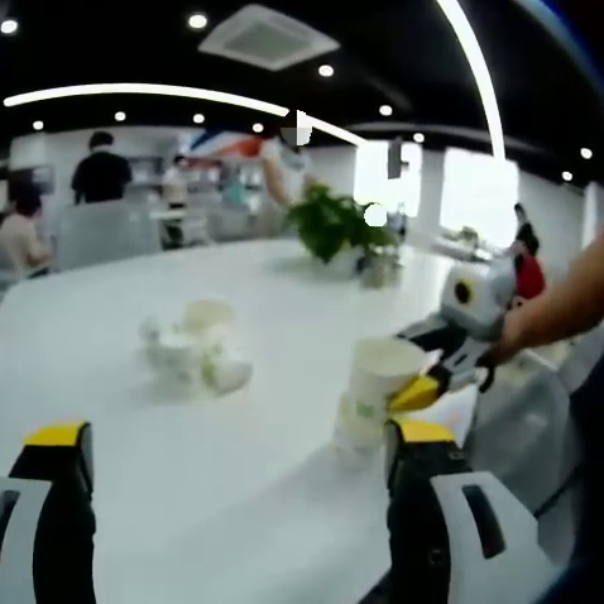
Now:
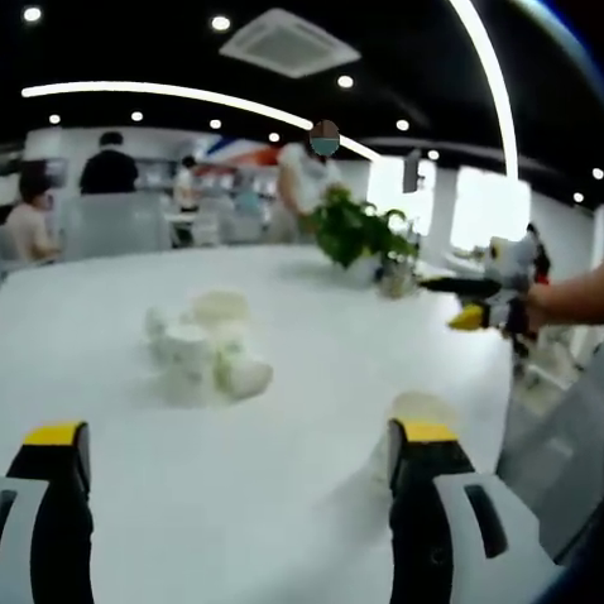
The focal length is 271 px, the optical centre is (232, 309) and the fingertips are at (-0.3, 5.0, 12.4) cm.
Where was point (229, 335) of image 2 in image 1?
[214, 338]
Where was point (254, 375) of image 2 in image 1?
[235, 374]
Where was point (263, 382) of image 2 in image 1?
[244, 378]
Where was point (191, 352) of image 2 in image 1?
[182, 356]
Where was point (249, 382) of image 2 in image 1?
[231, 379]
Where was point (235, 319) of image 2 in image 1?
[220, 323]
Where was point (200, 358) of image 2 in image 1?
[189, 361]
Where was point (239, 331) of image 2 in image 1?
[223, 333]
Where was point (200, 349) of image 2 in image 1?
[189, 354]
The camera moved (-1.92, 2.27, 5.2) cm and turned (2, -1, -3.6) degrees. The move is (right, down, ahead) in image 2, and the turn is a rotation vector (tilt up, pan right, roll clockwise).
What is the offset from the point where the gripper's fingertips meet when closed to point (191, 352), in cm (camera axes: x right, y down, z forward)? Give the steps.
Match in image 1: (182, 356)
Lens distortion: too large to triangulate
Depth by eye ≈ 28.1 cm
Right of the camera = (x − centre x) × depth ÷ focal length = (191 − 232) × 28.1 ÷ 271 = -4.3 cm
Down from the camera = (y − centre y) × depth ÷ focal length = (352 − 309) × 28.1 ÷ 271 = 4.5 cm
Offset = (right, down, depth) − fingertips = (-4.3, 4.5, 28.1) − (-0.3, 5.0, 12.4) = (-4.0, -0.5, 15.7) cm
Between the fingers? no
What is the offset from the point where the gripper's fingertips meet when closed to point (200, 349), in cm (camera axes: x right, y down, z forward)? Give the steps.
Match in image 1: (189, 354)
Lens distortion: small
With the camera's turn undone = (189, 354) rotated by (-2, 1, 3.6) degrees = (191, 361)
Disparity in y = 361 − 349 = 12 px
Pixels from centre = 361 − 309 = 52 px
Depth = (focal length × move down − pixels from centre × move ahead) ÷ disparity = (271 × 2.27 − 52 × 5.2) ÷ 12 = (615.17 − 270.4) ÷ 12 = 344.77 ÷ 12 = 28.7 cm
Right of the camera = (x − centre x) × depth ÷ focal length = (200 − 232) × 28.7 ÷ 271 = -3.4 cm
Down from the camera = (y − centre y) × depth ÷ focal length = (349 − 309) × 28.7 ÷ 271 = 4.2 cm
Offset = (right, down, depth) − fingertips = (-3.4, 4.2, 28.7) − (-0.3, 5.0, 12.4) = (-3.1, -0.8, 16.3) cm
Between the fingers? no
